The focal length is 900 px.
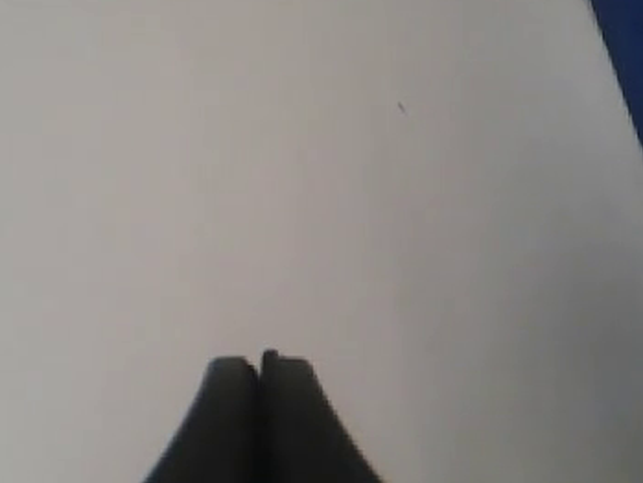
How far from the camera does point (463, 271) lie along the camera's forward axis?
0.396 m

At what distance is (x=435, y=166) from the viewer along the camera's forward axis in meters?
0.413

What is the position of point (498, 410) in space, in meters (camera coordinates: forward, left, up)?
(0.376, -0.070, -0.067)

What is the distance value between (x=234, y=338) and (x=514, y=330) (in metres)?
0.117

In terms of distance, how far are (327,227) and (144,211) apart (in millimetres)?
79

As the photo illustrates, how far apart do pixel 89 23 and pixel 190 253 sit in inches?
4.91

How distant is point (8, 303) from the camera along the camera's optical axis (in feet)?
1.176

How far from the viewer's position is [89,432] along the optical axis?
0.346 m

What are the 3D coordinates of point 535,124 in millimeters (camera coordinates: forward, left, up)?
(430, -99, 55)

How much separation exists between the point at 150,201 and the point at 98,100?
0.055 metres

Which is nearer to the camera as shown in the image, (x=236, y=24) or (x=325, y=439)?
(x=325, y=439)

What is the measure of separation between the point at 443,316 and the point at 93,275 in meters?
0.146

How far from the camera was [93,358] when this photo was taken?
0.356 m

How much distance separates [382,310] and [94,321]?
0.118m

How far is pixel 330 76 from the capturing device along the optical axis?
16.63 inches

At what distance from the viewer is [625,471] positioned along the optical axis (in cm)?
37.5

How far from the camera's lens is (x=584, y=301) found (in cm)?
40.0

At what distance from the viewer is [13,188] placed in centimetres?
37.6

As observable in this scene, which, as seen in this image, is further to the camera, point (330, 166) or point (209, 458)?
point (330, 166)

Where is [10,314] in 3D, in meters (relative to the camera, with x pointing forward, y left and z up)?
(0.357, 0.124, -0.029)

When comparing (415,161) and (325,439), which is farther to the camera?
(415,161)
